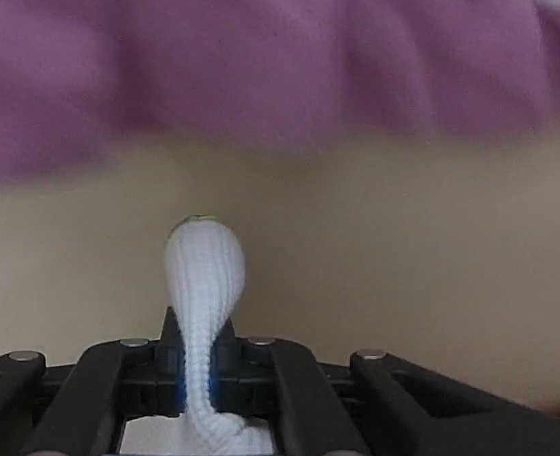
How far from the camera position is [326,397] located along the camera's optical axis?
8.6 cm

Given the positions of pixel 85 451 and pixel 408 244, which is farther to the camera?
pixel 408 244

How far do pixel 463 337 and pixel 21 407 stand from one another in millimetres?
176

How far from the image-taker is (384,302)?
18.7 cm

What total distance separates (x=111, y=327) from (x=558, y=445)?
161 millimetres

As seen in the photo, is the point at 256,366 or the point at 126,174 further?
the point at 126,174

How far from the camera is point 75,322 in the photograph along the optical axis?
18.2cm

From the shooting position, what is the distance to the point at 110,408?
0.08 metres

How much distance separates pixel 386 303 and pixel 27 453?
0.15 m

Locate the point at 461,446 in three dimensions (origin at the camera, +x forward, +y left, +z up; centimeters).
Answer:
(6.9, -2.9, -3.2)

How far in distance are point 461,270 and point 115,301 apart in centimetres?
13.0

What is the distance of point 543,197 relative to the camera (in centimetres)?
17.2

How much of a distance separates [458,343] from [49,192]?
17.2 cm

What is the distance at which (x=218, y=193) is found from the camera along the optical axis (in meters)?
0.16

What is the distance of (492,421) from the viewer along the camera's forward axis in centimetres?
7.4

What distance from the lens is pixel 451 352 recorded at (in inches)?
8.12

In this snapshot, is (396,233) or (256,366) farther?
(396,233)

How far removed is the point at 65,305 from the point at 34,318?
0.02m

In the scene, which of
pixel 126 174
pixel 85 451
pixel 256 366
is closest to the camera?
pixel 85 451

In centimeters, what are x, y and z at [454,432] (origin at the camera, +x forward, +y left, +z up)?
(7.2, -2.8, -3.1)

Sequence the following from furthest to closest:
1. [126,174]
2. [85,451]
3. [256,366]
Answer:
1. [126,174]
2. [256,366]
3. [85,451]

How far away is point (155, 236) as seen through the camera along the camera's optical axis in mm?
164

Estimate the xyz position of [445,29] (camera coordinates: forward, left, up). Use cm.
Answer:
(12.6, -4.7, 5.3)
